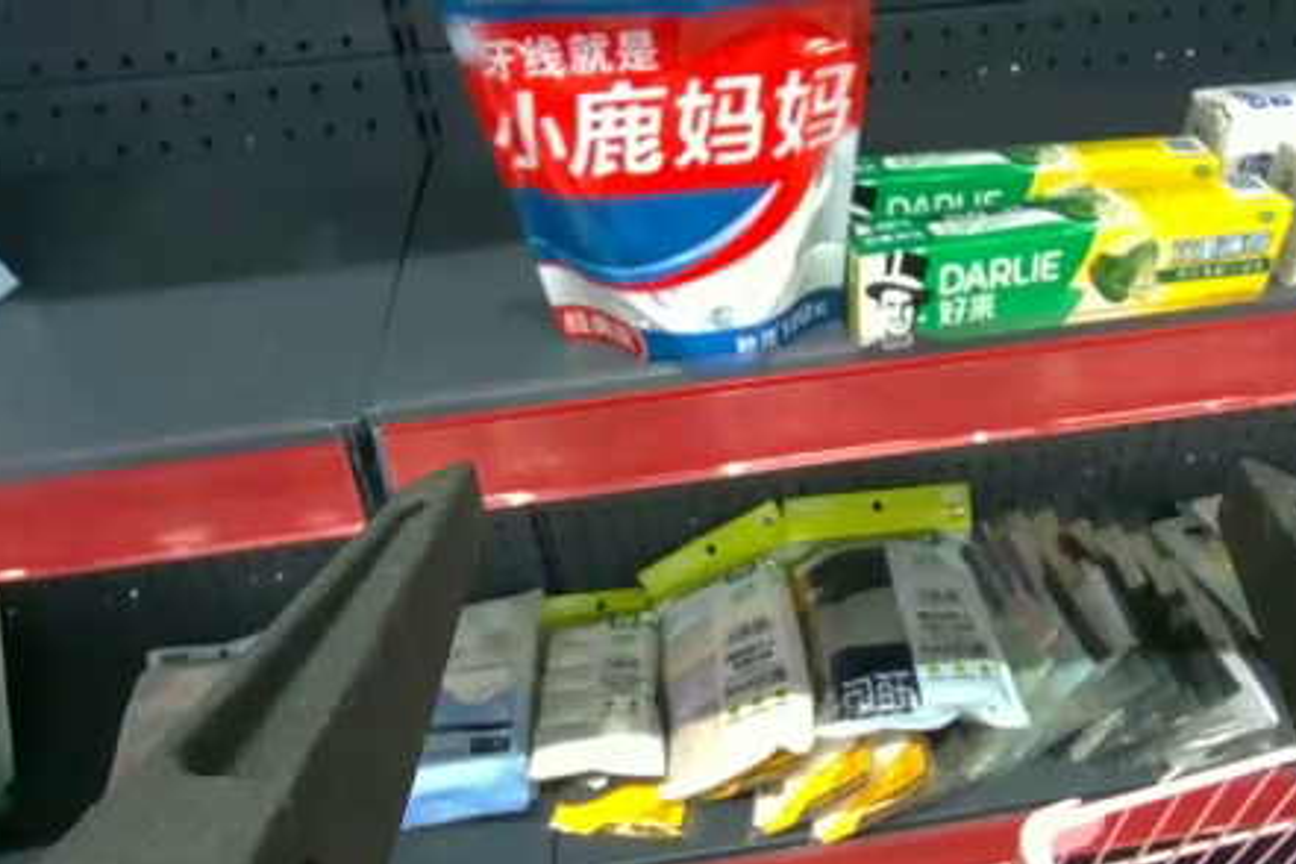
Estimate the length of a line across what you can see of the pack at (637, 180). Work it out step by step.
Actual size ≈ 13.1 cm
Edges: (506, 180), (850, 180)
Size in pixels = 850 - 506 = 344 px
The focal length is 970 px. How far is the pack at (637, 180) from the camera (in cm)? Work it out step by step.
Depth = focal length * actual size / size in pixels = 970 * 13.1 / 344 = 36.9 cm
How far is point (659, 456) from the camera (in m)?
0.409
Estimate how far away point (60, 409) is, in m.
0.411
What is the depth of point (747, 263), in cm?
37.8
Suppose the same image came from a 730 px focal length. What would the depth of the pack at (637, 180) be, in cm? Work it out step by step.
Depth = focal length * actual size / size in pixels = 730 * 13.1 / 344 = 27.8 cm
